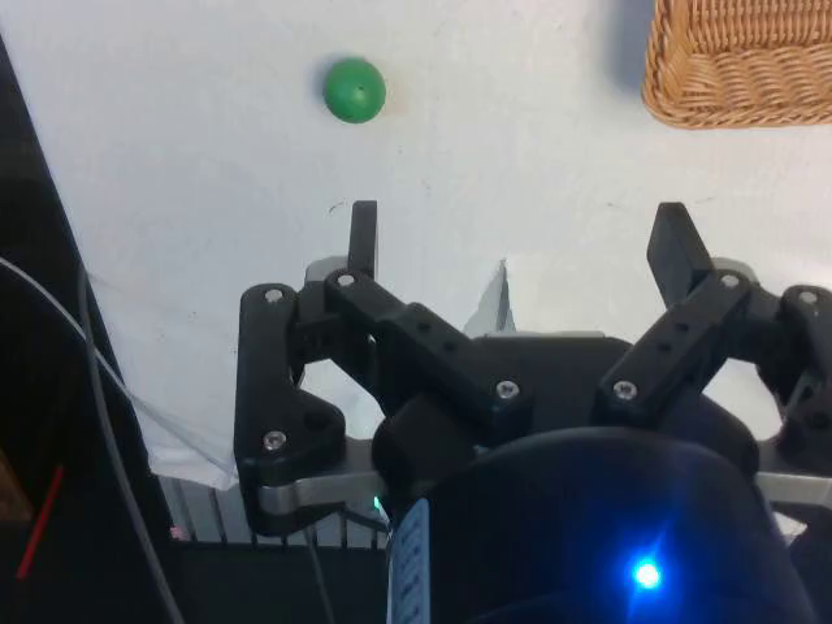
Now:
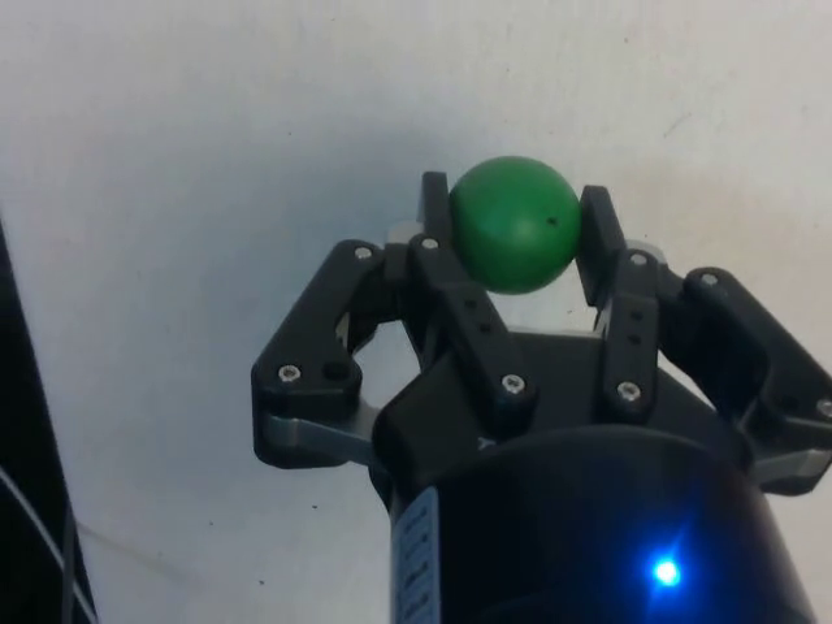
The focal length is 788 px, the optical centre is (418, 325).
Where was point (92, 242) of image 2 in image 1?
[90, 126]
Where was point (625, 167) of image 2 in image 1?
[414, 56]
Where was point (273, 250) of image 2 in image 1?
[206, 123]
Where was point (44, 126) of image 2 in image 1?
[51, 54]
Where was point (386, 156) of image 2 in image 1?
[266, 58]
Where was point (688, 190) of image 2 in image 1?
[455, 68]
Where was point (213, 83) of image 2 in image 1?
[152, 20]
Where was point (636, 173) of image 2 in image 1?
[421, 59]
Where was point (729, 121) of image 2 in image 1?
[469, 24]
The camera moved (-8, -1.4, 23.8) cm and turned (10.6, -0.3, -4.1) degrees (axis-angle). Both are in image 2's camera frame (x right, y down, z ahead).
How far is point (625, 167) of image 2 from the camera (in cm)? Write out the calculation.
In image 1: (414, 56)
Lens distortion: small
Without the rotation = (414, 56) rotated by (-10.6, 0.3, 4.1) degrees = (432, 211)
Parallax in x = 432 - 625 = -193 px
Pixels from centre = 432 - 418 = 14 px
Depth = (focal length * move right - pixels from centre * move ahead) / parallax = (788 * (-8) - 14 * 23.8) / (-193) = (-6304 - 333.2) / (-193) = -6637.2 / (-193) = 34.4 cm
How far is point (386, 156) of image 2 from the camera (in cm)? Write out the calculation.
In image 1: (266, 58)
Lens distortion: small
Without the rotation = (266, 58) rotated by (-10.6, 0.3, 4.1) degrees = (290, 203)
Parallax in x = 290 - 386 = -96 px
Pixels from centre = 290 - 418 = -128 px
Depth = (focal length * move right - pixels from centre * move ahead) / parallax = (788 * (-8) - (-128) * 23.8) / (-96) = (-6304 - (-3046.4)) / (-96) = -3257.6 / (-96) = 33.9 cm
